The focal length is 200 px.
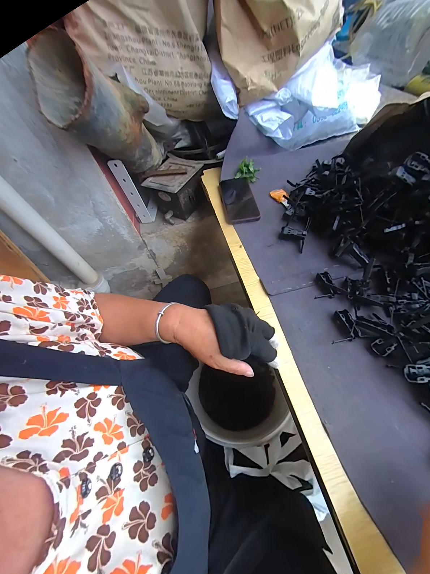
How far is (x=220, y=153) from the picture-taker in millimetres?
587

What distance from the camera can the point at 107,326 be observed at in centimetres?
30.4

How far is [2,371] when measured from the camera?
0.519 ft

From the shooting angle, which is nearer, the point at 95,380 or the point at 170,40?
the point at 95,380

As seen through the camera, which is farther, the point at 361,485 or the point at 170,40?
the point at 170,40

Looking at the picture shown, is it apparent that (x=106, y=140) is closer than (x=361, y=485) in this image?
No

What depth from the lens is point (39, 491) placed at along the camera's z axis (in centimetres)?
14.7

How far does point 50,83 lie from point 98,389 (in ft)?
1.562

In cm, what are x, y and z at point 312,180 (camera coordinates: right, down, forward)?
(23.9, -25.9, 49.7)

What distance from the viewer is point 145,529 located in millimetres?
179

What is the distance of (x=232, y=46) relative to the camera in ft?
1.486

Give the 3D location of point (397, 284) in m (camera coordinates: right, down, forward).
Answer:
(0.293, -0.004, 0.326)

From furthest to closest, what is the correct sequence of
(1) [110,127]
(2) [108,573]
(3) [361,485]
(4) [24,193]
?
(4) [24,193] → (1) [110,127] → (3) [361,485] → (2) [108,573]

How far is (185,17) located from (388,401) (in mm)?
776

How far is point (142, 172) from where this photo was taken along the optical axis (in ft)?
1.878

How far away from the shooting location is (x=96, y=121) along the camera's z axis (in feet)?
1.072

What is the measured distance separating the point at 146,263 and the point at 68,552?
2.184 ft

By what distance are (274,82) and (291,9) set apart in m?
0.111

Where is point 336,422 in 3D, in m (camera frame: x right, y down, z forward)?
(0.154, 0.172, 0.258)

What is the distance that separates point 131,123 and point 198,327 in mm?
433

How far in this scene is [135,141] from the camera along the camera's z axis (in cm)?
43.5

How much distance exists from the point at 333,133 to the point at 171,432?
1.022 meters

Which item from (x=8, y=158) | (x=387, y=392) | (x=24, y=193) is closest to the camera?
(x=387, y=392)
